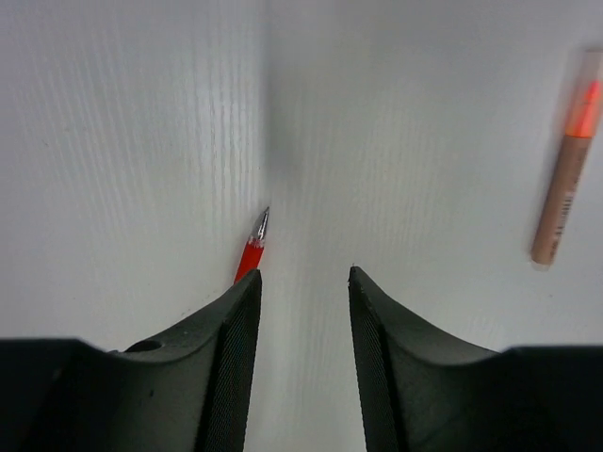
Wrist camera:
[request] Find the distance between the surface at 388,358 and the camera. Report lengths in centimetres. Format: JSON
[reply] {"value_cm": 7.2}
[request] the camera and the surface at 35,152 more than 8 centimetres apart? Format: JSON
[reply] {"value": true}
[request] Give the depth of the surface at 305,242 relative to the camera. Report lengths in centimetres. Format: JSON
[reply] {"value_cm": 22.1}
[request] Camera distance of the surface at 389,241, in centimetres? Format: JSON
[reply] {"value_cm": 22.3}
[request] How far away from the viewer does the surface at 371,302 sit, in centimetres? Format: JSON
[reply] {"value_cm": 10.3}
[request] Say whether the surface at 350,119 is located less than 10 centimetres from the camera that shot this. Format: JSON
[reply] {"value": false}
